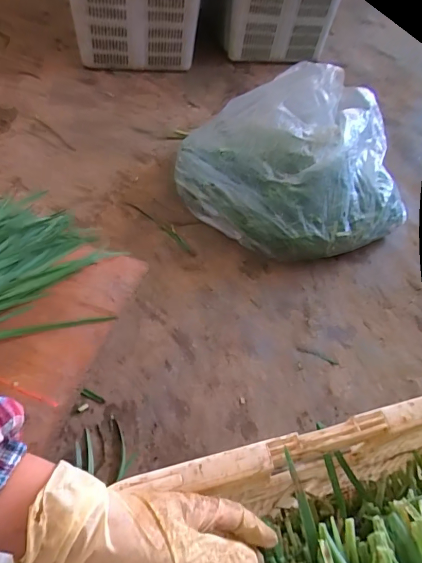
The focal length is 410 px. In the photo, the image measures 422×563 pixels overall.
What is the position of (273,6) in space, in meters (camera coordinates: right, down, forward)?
(0.199, -0.883, 1.309)

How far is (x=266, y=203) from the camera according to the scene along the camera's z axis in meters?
0.88

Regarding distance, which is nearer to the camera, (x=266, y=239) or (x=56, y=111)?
(x=266, y=239)

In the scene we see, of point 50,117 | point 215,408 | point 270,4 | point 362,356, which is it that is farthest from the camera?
point 270,4

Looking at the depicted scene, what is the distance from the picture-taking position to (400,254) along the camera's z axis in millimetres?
963

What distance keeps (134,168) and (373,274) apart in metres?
0.65

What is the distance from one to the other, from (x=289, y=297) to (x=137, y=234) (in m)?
0.38

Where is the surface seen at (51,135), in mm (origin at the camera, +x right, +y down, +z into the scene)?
(-438, -400, 1119)

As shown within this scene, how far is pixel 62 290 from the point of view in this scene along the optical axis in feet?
1.82

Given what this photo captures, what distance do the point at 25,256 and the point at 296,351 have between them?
0.51 meters

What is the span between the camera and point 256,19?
53.07 inches

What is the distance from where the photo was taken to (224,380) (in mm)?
743

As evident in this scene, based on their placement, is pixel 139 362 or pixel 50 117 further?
pixel 50 117

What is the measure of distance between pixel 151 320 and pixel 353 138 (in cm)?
55.8

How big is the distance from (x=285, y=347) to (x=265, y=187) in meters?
0.33

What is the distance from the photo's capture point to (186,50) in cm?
135.6

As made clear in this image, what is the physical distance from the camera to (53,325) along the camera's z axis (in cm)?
51.9

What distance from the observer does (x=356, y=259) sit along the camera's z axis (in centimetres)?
94.3

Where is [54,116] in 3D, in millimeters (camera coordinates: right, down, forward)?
(-450, -475, 1176)

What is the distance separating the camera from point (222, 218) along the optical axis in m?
0.93

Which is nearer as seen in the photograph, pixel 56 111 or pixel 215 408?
pixel 215 408

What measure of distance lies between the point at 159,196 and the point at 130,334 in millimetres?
384

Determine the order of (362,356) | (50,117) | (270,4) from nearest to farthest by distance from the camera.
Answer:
1. (362,356)
2. (50,117)
3. (270,4)
